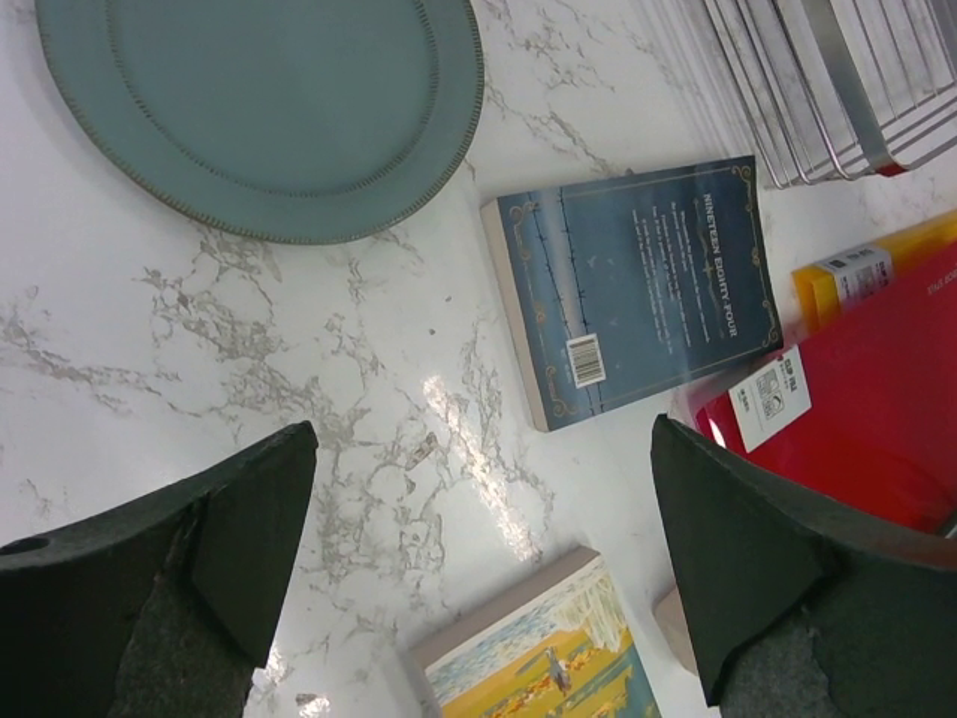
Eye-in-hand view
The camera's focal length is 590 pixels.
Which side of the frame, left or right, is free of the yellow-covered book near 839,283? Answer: Left
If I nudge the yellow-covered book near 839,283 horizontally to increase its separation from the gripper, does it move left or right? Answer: Right
